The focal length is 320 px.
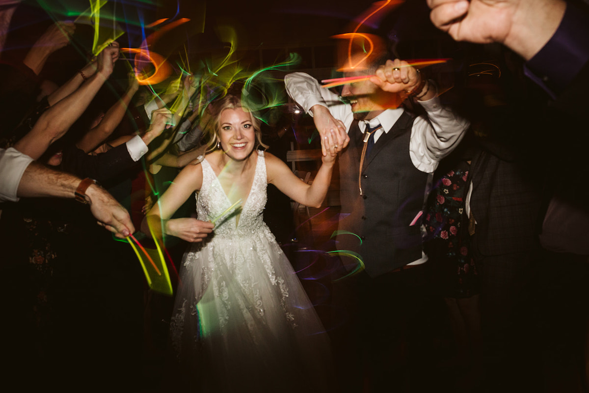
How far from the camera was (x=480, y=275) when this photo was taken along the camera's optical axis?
2.46m

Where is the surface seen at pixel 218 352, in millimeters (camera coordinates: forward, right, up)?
(2258, -533, -1091)

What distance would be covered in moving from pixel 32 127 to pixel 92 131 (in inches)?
24.4

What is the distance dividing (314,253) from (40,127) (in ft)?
12.9

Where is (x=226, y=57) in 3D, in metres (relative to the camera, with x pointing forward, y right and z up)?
(7.07, -1.48, 3.04)

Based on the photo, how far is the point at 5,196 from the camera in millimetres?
1805

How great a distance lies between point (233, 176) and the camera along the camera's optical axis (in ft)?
8.75

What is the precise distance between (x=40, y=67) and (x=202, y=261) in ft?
5.78

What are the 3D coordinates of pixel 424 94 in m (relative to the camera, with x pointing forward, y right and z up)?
(1.68, 0.68, 0.53)

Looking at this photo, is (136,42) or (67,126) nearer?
(67,126)

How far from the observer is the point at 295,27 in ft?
22.2

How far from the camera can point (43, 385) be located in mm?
2285

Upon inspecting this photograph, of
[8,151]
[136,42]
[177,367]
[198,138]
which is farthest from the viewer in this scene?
[136,42]

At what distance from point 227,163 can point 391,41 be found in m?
1.81

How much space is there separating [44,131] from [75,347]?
164 cm

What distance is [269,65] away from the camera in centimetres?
717

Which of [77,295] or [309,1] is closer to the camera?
[77,295]

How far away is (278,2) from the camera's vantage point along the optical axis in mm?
6539

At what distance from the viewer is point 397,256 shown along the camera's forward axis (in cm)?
221

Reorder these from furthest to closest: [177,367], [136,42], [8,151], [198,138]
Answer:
[136,42]
[198,138]
[177,367]
[8,151]

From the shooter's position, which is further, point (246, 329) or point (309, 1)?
point (309, 1)

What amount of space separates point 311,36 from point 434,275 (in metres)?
5.76

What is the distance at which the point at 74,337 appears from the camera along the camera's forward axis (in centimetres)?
245
